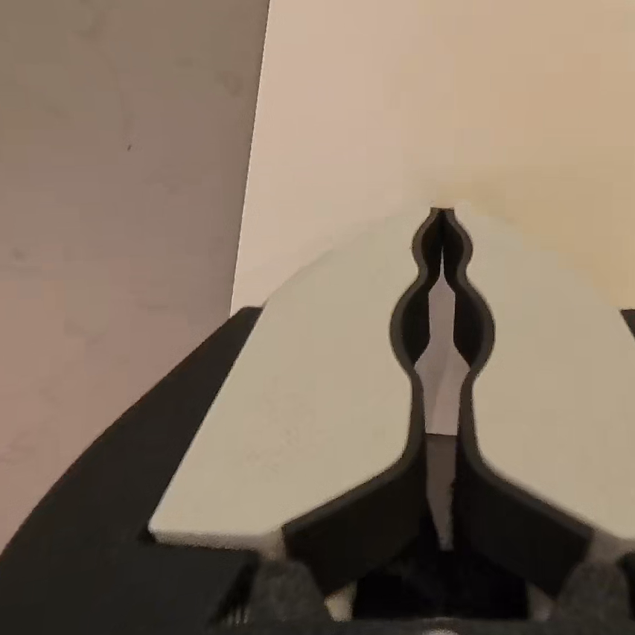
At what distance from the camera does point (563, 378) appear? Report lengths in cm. 7.8 cm
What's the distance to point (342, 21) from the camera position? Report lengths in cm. 13.1 cm
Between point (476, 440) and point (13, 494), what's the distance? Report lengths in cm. 12.3 cm
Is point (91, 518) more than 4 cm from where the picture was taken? Yes
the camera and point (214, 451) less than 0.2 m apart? Yes
